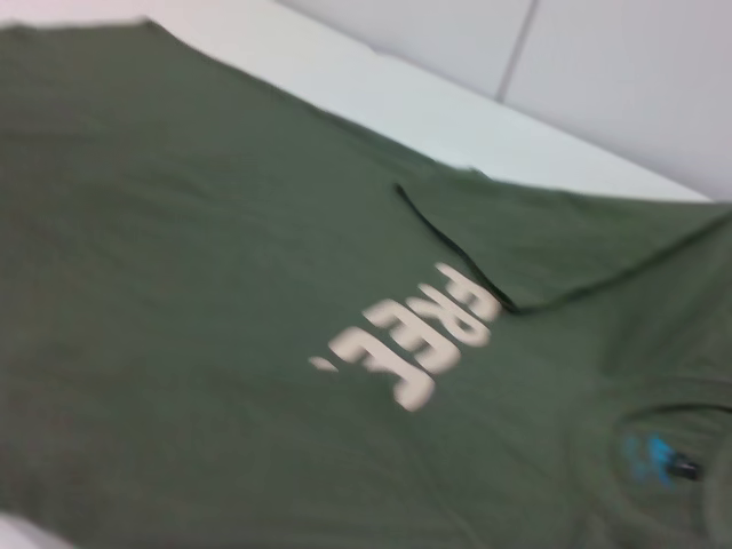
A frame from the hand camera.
camera to the spot at pixel column 548, row 17 longer than camera to the spot at pixel column 586, row 323? Yes or no? Answer: yes
What distance separates the spot at pixel column 548, row 17 from the spot at pixel column 211, row 66? Use centimeters. A rough figure will do. Answer: 42 centimetres
How far is it from the spot at pixel column 57, row 445 over to the spot at pixel column 495, row 345? Use centimeters. A rough figure will do. Answer: 25 centimetres
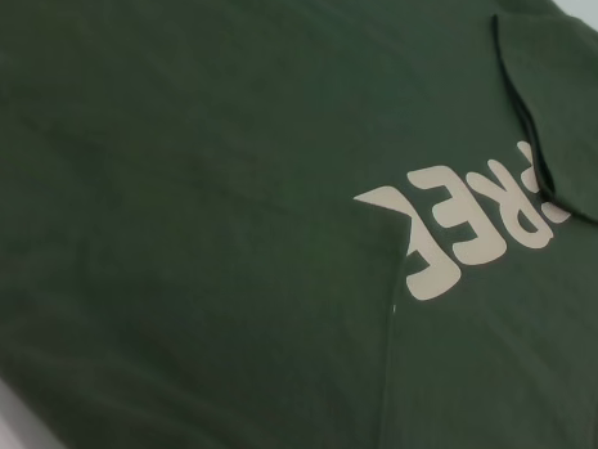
camera to the spot at pixel column 527, row 41 longer than camera to the spot at pixel column 387, row 153? Yes or no? Answer: yes
What distance separates the spot at pixel column 328, row 187 from the spot at pixel column 534, row 227? Use centimeters. A rough figure will do. Answer: 11 centimetres
How far is it from the spot at pixel column 387, row 153 over to the spot at pixel column 138, row 210? Use centimeters. A rough figure will do. Answer: 14 centimetres
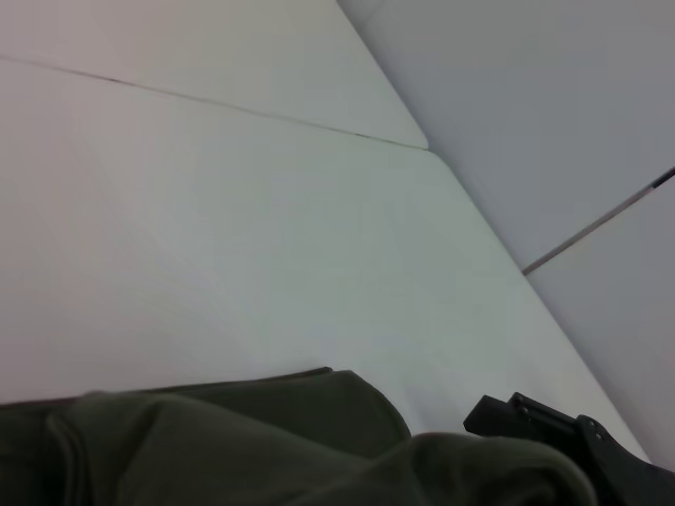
camera to the spot at pixel column 242, row 329 longer than camera to the spot at pixel column 587, row 245? Yes or no? Answer: no
What distance separates the spot at pixel column 672, row 362 from the spot at pixel column 31, row 289? Use centimeters. A rough figure will do. Answer: 60 centimetres
How far is it from the spot at pixel column 629, row 330 over to the spot at pixel column 207, row 217? Use centimeters. A rough figure will do. Answer: 48 centimetres
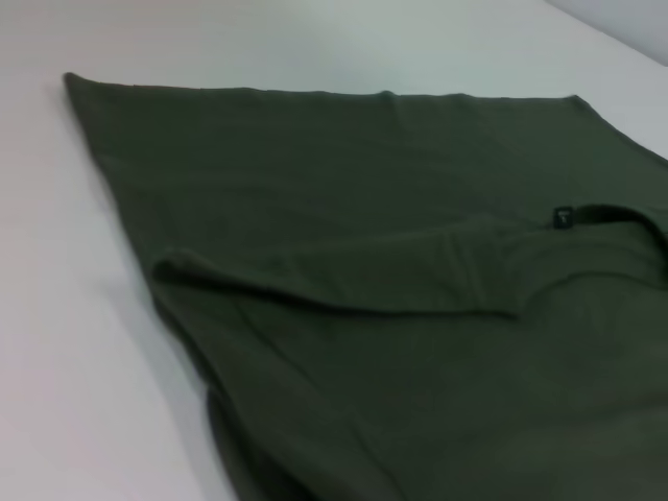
camera to the spot at pixel column 395, row 391 longer than camera to the spot at pixel column 455, row 68? Yes or no? Answer: no
What distance separates the spot at pixel column 455, row 68 from the spot at pixel column 408, row 466? Use centimeters. A rough figure will do. Answer: 52 centimetres
How far is it from the spot at pixel column 418, row 193 over to the spot at pixel column 486, row 279? Use centimeters. A rough figure will do. Answer: 9 centimetres
